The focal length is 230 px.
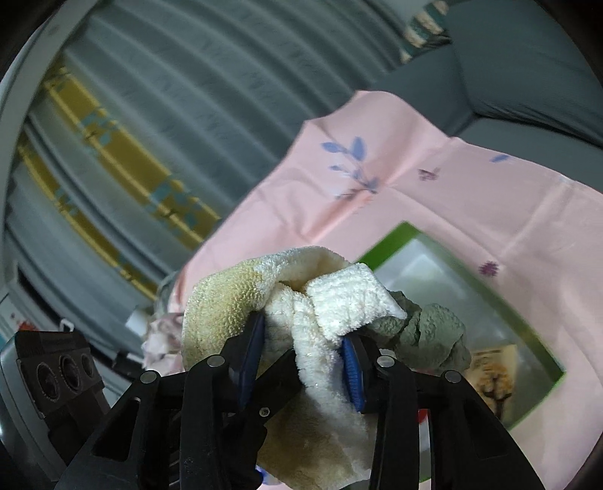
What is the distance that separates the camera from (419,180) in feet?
1.417

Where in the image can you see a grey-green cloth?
(430, 332)

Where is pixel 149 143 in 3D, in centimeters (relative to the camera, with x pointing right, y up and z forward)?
(-71.2, 54.4, 83.6)

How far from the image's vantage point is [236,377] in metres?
0.071

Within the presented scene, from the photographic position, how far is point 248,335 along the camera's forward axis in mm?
92

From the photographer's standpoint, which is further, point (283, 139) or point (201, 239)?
point (201, 239)

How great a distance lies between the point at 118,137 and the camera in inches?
30.75

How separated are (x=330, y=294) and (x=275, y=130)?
0.995 meters

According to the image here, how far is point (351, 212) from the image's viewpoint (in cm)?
55.1

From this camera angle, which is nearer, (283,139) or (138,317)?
(283,139)

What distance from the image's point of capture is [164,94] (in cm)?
73.7

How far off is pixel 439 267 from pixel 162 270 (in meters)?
1.222

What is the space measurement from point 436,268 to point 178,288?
760mm

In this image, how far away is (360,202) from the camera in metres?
0.548

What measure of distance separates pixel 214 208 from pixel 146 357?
2.425 feet

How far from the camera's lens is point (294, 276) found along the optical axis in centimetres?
12.6

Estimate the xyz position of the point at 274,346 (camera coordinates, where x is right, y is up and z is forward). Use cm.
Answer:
(-1.2, -4.3, 10.7)

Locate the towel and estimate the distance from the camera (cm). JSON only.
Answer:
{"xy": [320, 298], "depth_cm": 11.1}

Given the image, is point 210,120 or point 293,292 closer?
point 293,292

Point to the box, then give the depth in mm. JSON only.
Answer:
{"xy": [486, 287], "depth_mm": 148}
